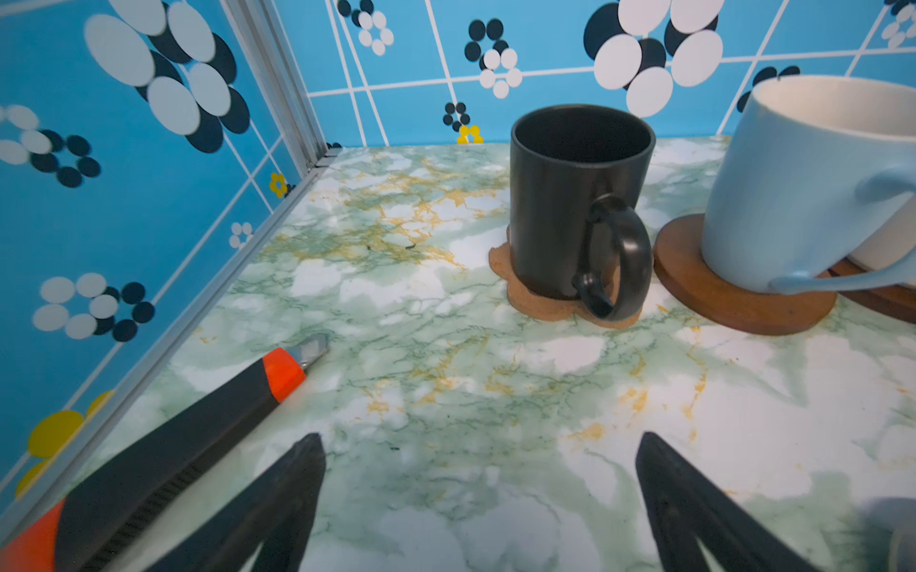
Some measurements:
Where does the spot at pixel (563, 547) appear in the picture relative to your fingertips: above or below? Below
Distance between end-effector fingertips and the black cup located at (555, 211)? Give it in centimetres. 12.4 centimetres
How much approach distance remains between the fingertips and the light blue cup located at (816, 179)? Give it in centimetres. 9.1 centimetres
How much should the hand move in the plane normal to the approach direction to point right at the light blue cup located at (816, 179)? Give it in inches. Right 6.5 inches, up 2.1 inches
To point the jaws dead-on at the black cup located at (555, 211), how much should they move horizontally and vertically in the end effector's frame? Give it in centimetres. Right 4.5 centimetres, up 3.3 centimetres
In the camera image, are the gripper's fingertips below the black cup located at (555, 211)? Yes
